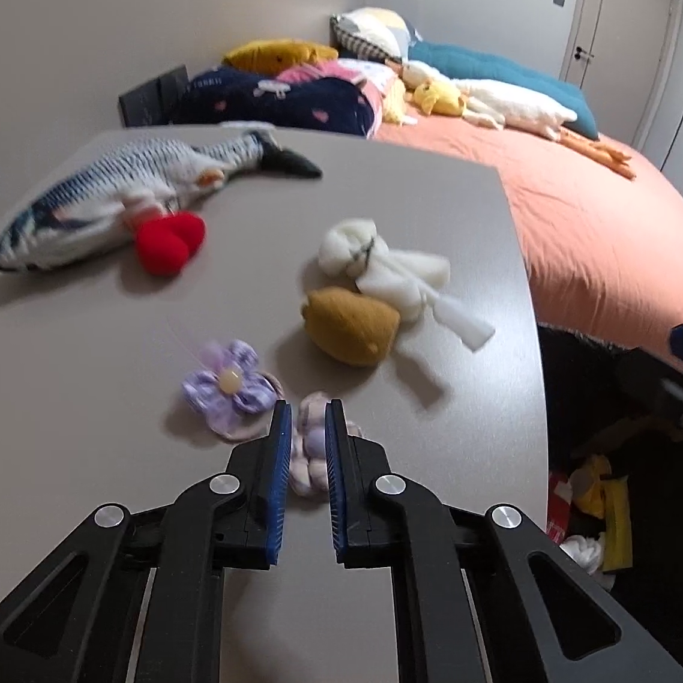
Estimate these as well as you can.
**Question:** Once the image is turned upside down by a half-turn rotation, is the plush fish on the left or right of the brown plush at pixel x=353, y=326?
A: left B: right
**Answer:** B

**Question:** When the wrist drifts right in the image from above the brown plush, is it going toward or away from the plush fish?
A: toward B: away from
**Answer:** B

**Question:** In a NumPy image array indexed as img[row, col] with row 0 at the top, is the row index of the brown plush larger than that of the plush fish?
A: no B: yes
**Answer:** B

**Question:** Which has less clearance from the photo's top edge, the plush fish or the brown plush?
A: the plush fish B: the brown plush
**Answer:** A

